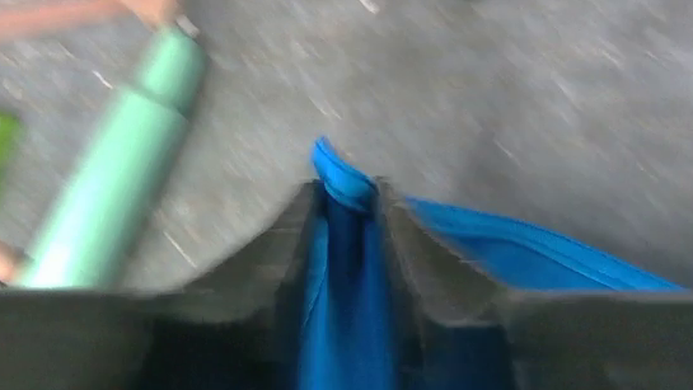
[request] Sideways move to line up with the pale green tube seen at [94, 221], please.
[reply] left by 11.3 centimeters
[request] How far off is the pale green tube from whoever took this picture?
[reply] about 24.3 centimeters
